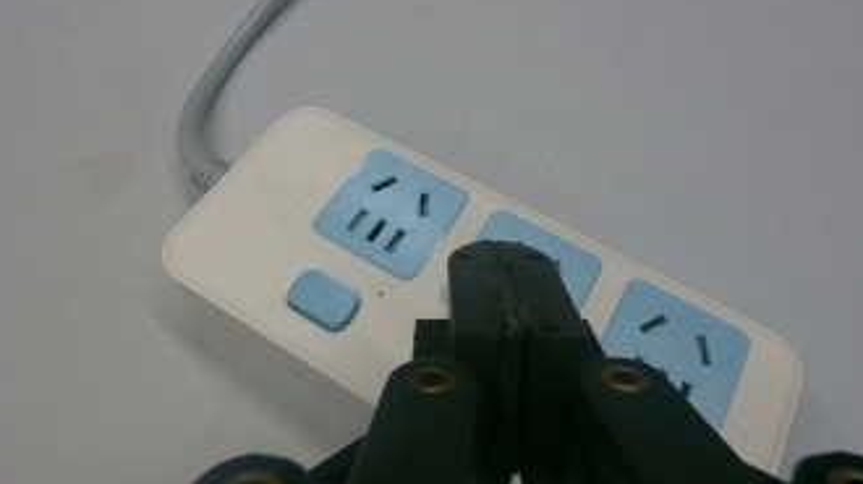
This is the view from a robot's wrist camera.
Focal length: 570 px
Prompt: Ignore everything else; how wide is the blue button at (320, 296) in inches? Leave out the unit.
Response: 0.5

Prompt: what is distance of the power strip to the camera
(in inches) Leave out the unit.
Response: 6.3

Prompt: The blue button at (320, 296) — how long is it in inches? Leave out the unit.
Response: 0.7

